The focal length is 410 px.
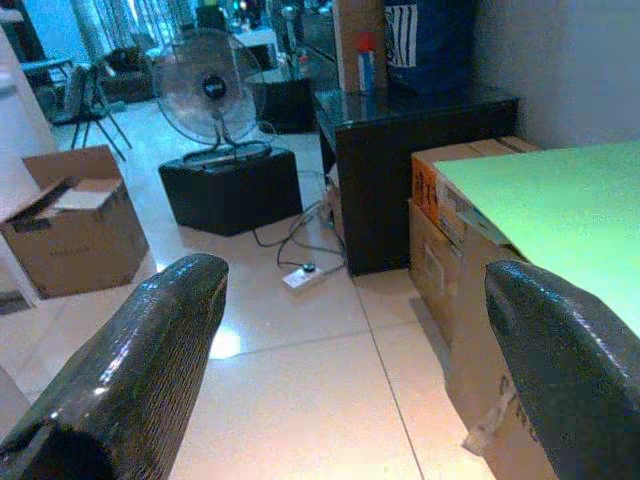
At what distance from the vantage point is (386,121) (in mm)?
1070

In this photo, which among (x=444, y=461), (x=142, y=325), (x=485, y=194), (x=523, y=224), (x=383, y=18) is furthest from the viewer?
(x=383, y=18)

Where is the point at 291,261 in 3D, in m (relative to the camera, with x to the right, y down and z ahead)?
(-0.114, 0.071, 1.462)

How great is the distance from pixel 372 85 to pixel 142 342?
140.0 cm

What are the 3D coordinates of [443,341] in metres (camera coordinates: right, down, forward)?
(0.317, 0.263, 1.072)

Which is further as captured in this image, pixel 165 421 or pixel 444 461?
pixel 444 461

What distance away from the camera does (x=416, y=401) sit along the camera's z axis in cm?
94.3

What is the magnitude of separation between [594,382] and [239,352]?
3.756 ft

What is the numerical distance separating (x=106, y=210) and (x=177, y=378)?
4.815 ft

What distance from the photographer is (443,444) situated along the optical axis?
2.808ft

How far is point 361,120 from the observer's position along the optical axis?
42.59 inches

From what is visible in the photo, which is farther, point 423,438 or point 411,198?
point 411,198

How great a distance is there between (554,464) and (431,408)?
0.94 m

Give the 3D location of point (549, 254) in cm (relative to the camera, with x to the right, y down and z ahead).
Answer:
(28.1, 1.6, 50.3)

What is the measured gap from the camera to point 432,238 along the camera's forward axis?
105.2cm

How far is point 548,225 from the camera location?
1.833 ft

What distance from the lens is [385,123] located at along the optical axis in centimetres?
106.9

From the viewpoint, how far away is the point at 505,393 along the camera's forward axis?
27.23 inches

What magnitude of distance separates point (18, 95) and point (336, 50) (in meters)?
1.15

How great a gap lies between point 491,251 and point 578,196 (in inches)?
6.22

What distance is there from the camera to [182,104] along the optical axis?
4.907 ft

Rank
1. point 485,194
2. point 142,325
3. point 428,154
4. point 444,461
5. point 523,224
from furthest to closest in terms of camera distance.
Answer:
point 428,154
point 444,461
point 485,194
point 523,224
point 142,325

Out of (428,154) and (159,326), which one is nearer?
(159,326)
